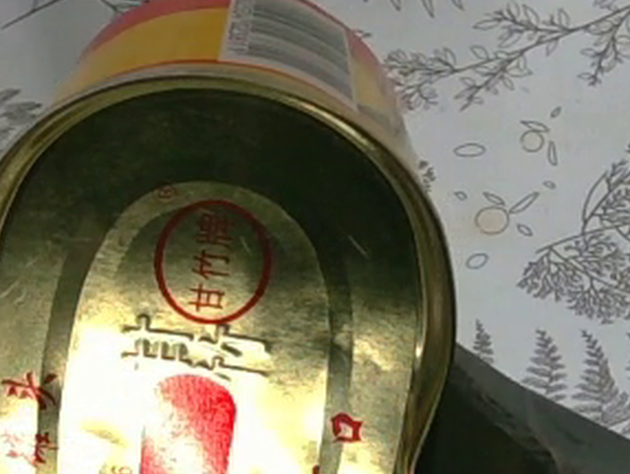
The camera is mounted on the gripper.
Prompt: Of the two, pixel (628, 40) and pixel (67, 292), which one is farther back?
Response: I think pixel (628, 40).

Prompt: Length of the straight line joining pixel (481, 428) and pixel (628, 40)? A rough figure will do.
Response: approx 16 centimetres

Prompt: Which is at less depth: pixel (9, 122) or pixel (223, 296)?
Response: Looks like pixel (223, 296).

